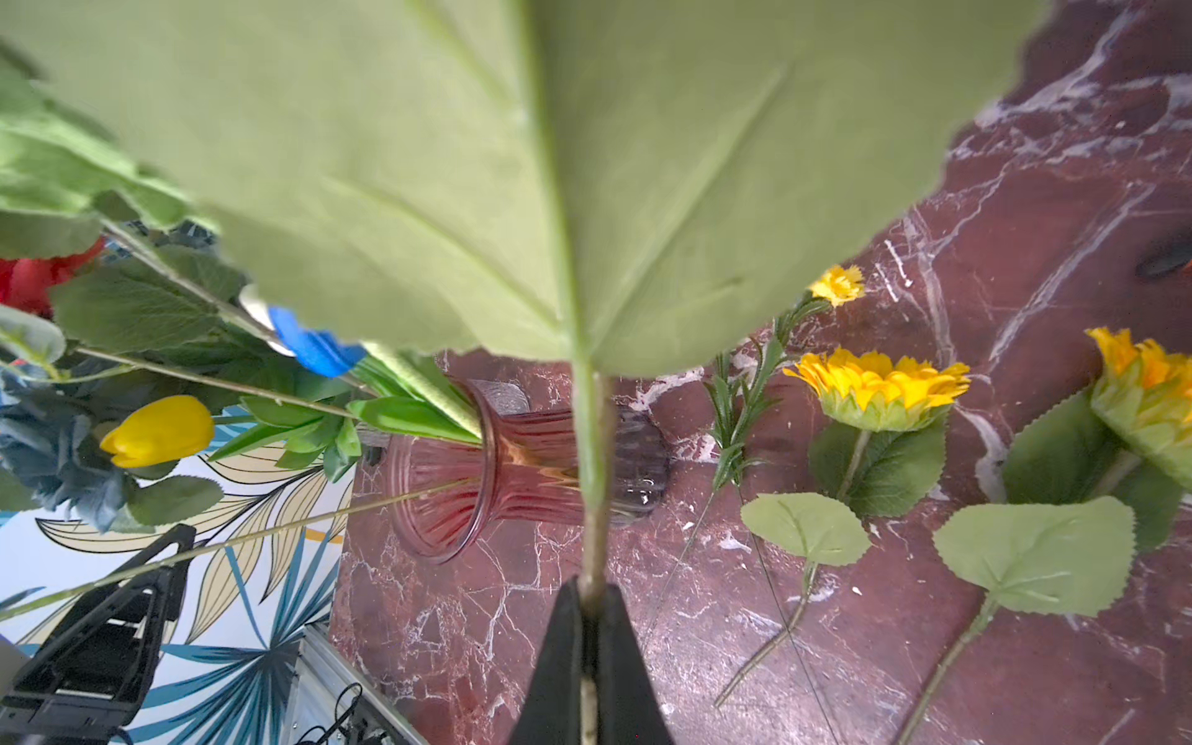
The width across the yellow tulip bud seen at (167, 430) works out to 32 millimetres.
As the crow flies, the tall yellow sunflower seen at (875, 394) to the yellow tulip bud seen at (167, 430) is 410 millimetres.
